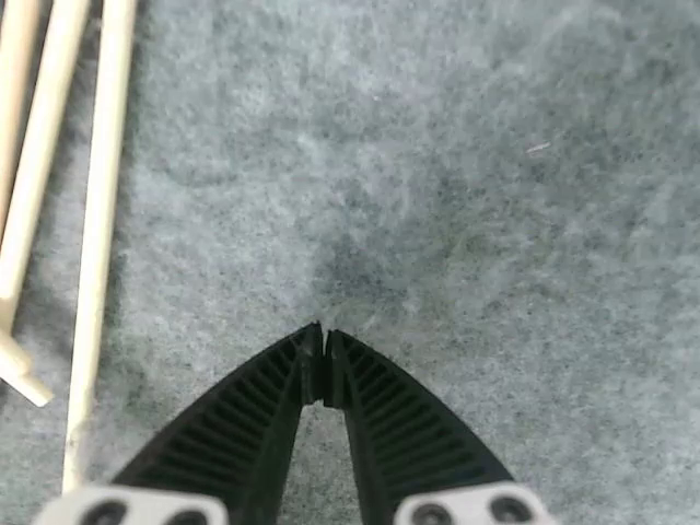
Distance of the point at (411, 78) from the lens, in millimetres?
108 mm
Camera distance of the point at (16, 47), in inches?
3.9 in
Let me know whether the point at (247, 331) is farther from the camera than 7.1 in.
No
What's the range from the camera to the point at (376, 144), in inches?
4.4 in
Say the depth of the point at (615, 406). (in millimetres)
138 mm
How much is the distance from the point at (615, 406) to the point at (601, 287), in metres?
0.038 m
